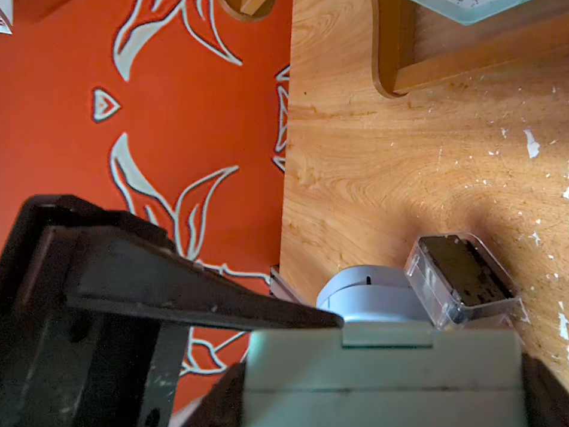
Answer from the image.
Question: Give me the range from the camera to the point at column 419, row 191. Tell me briefly.
Answer: In this image, the depth of the point at column 419, row 191 is roughly 35.3 cm.

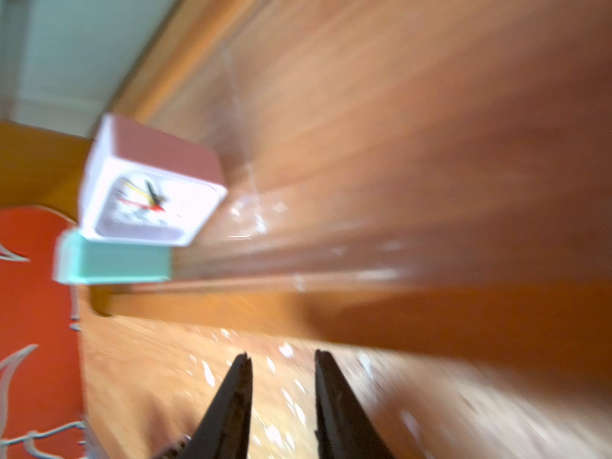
Question: Give me the range from the camera to the point at column 131, row 232. Tell me briefly.
Answer: In this image, the depth of the point at column 131, row 232 is roughly 15.2 cm.

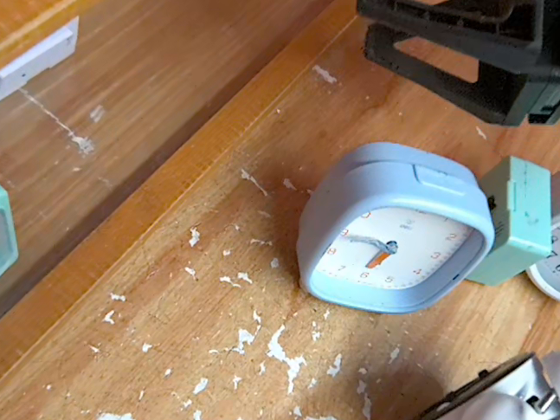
Question: Give me the range from the camera to the point at column 501, row 337. Tell me briefly.
Answer: In this image, the depth of the point at column 501, row 337 is roughly 38.8 cm.

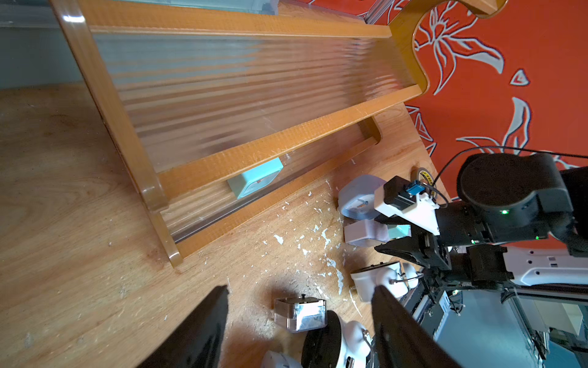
Question: Give me the range from the camera to the point at column 84, row 312. Tell me briefly.
Answer: In this image, the depth of the point at column 84, row 312 is roughly 20.4 cm.

